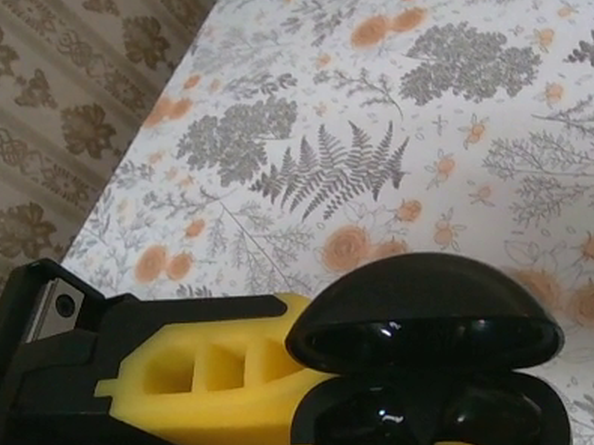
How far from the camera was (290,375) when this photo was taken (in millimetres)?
114

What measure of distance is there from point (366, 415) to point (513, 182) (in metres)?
0.330

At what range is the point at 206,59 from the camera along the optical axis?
71.8cm

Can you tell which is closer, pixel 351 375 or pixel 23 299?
pixel 351 375

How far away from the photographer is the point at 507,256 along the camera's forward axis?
370mm

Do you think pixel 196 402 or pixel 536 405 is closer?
pixel 536 405

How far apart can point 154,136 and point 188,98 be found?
2.28 inches

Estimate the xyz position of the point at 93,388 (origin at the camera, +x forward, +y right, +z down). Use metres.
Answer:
(0.118, -0.039, 0.032)

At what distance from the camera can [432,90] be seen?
48.4 centimetres

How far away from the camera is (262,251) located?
0.501 meters

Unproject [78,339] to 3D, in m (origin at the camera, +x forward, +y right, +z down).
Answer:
(0.127, -0.045, 0.024)

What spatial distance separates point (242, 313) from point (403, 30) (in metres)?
0.476

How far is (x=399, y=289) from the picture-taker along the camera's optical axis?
9.5 cm

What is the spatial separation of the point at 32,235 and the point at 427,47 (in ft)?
1.633

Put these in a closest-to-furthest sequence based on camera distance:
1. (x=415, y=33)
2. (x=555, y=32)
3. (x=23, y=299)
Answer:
(x=23, y=299) < (x=555, y=32) < (x=415, y=33)

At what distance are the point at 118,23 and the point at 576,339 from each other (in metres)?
0.667

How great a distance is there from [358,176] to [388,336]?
391mm

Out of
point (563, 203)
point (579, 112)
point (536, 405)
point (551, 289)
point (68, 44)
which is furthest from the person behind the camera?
point (68, 44)

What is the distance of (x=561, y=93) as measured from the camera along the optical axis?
1.343 ft

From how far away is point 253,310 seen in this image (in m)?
0.124

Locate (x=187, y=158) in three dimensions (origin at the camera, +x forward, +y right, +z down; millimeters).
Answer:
(634, -113, -66)

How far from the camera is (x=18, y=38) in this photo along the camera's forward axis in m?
0.687

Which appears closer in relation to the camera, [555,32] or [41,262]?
[41,262]
